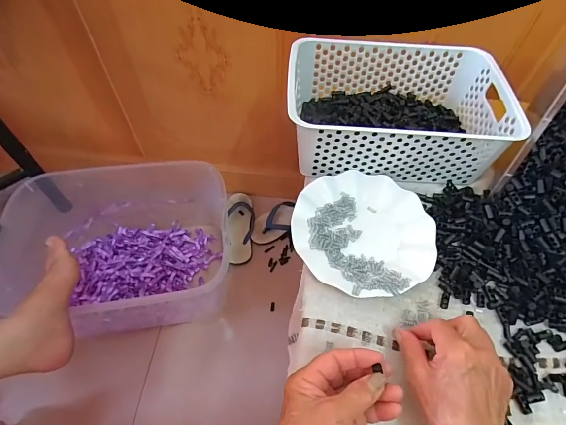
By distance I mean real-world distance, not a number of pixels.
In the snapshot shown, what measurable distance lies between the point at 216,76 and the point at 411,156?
1.608ft

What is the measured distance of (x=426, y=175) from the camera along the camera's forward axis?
493 millimetres

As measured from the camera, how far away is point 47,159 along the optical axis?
1.017 meters

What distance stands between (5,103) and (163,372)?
29.36 inches

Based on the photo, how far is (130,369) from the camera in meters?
0.820

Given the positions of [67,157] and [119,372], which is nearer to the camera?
[119,372]

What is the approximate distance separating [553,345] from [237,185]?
3.131ft

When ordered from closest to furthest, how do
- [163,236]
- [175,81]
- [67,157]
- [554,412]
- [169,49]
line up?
[554,412] < [169,49] < [175,81] < [163,236] < [67,157]

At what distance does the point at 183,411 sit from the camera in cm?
77.2

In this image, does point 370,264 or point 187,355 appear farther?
point 187,355

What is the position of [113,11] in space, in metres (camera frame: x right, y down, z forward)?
(-0.297, -0.353, 0.612)

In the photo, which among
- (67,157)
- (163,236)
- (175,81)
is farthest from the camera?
(67,157)

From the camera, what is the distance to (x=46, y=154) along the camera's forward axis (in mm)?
1009

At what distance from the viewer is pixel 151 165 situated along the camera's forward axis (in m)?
1.043

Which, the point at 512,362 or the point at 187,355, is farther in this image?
the point at 187,355

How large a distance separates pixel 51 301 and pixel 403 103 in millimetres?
647

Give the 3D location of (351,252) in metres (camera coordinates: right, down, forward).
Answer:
(0.089, 0.052, 0.436)

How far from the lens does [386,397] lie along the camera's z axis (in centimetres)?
30.2

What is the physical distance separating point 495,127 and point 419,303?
278mm

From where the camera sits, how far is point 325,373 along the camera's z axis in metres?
0.311

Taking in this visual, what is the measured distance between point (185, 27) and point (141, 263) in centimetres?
56.6

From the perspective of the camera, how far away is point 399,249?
43.9 cm

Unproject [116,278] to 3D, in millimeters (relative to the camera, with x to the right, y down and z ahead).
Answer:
(-409, 163, 857)
